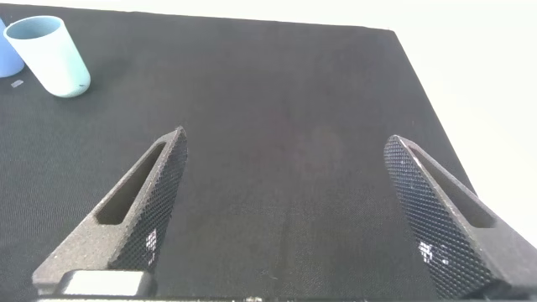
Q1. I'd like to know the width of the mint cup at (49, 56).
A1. Close to 7.4 cm.

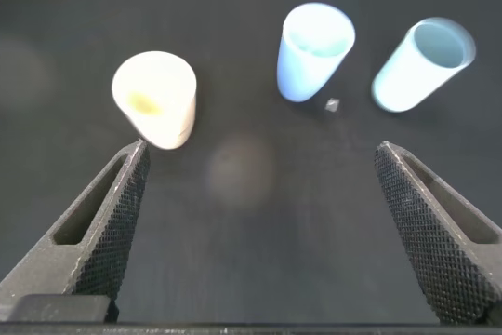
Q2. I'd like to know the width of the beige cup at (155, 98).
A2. Close to 7.7 cm.

